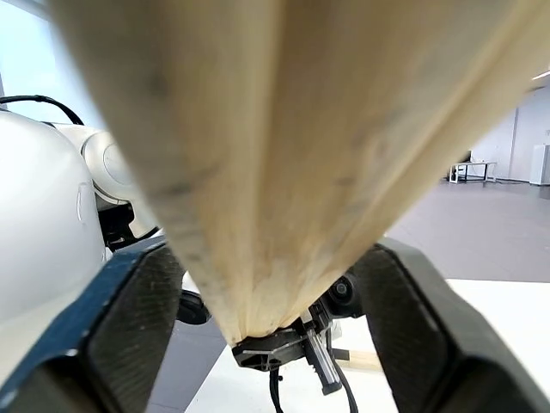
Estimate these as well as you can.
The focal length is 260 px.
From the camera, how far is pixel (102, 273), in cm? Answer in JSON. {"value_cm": 6.7}
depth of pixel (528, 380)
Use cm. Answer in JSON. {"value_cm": 4.8}
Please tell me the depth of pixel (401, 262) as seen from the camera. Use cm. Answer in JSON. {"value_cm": 6.9}
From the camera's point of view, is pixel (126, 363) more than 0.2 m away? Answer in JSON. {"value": false}
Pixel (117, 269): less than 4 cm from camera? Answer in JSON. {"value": false}
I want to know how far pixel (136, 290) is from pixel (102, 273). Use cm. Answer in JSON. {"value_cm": 1.0}
